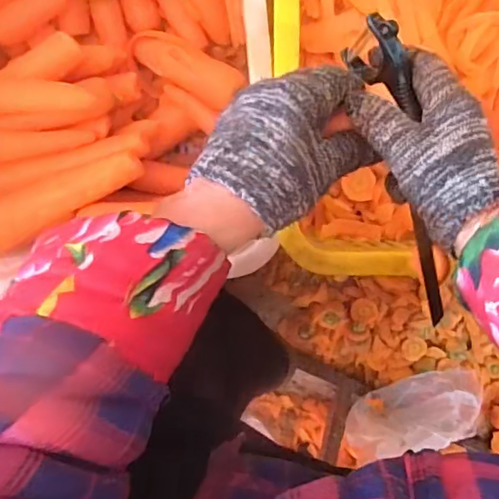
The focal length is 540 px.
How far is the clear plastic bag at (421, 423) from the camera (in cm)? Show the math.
Edge pixels: (343, 430), (482, 402)
True size ≈ 18.6 cm
Apparent size = √((482 − 343)² + (430 − 402)²) = 142 px
Depth = focal length × true size / apparent size = 540 × 18.6 / 142 = 70.7 cm
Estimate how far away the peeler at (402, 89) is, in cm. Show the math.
Edge pixels: (350, 49), (440, 323)
True size ≈ 18.2 cm
Apparent size = √((440 − 350)² + (323 − 49)²) = 288 px
Depth = focal length × true size / apparent size = 540 × 18.2 / 288 = 34.1 cm
